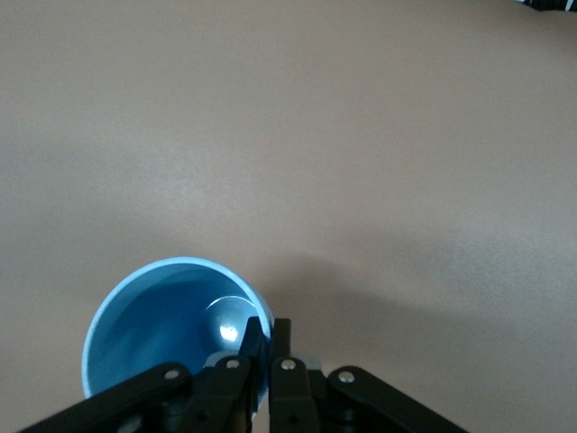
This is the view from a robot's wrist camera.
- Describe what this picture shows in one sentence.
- A black gripper is at the rim of a light-blue cup, above a plain greyish-beige surface.
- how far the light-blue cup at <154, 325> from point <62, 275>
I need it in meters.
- about 0.180 m
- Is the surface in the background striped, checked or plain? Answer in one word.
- Plain
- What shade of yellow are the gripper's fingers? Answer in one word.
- Black
